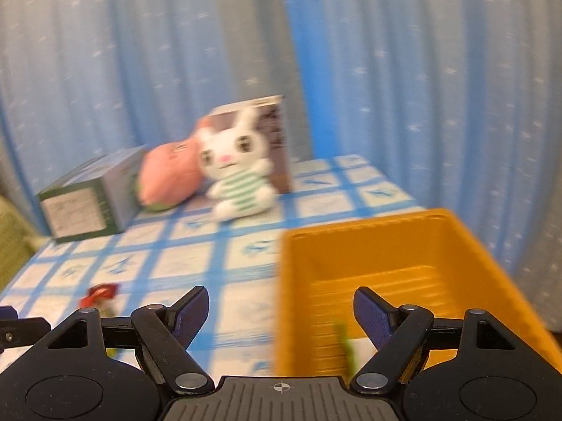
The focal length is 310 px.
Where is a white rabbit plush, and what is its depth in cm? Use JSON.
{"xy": [232, 155], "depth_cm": 51.7}
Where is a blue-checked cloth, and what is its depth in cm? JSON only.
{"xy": [166, 253], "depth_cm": 49.1}
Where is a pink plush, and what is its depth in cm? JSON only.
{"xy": [170, 176], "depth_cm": 60.5}
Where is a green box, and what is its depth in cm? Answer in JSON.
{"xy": [92, 202], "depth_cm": 55.3}
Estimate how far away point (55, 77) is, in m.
0.830
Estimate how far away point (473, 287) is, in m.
0.266
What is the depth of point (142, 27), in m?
0.691
